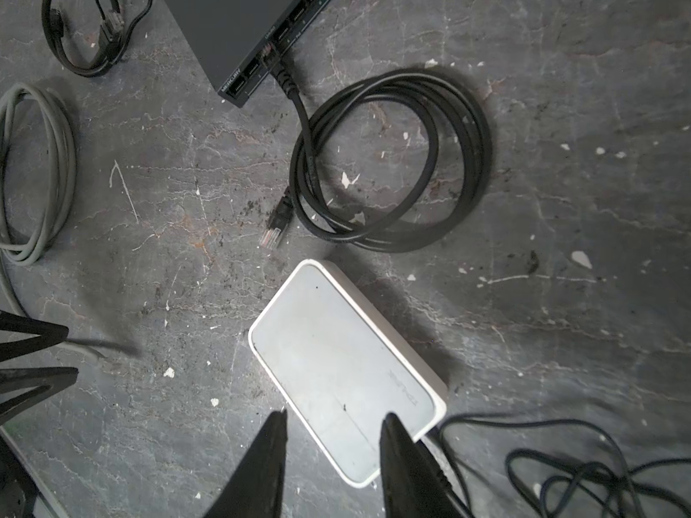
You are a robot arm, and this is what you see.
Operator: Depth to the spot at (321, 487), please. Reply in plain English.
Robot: Approximately 18.2 centimeters.
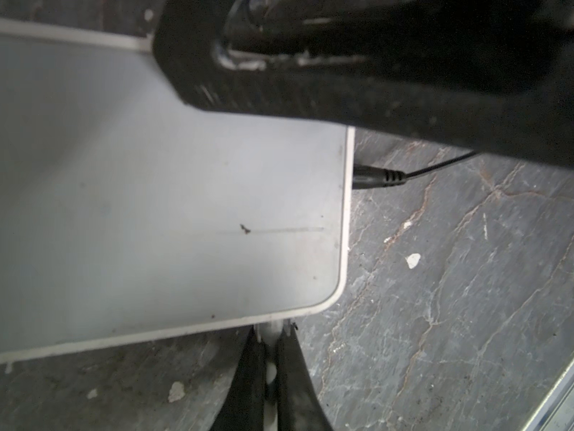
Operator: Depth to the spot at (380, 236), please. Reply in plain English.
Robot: Approximately 11.0 centimeters.
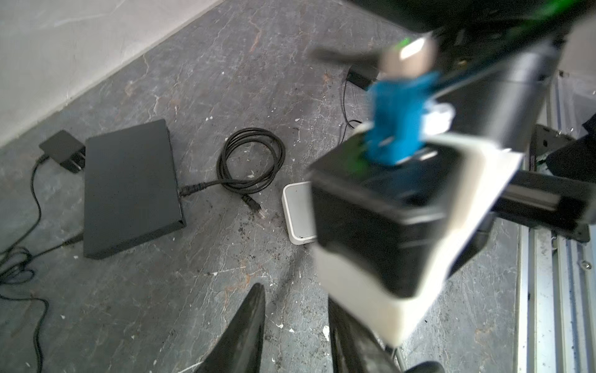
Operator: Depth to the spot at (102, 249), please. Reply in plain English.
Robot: Approximately 23.0 centimeters.
